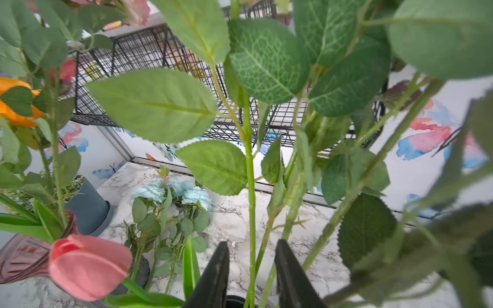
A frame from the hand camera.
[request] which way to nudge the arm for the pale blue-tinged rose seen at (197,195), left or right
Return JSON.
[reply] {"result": "left"}
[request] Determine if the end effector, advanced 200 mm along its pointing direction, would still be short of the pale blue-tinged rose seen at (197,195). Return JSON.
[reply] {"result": true}
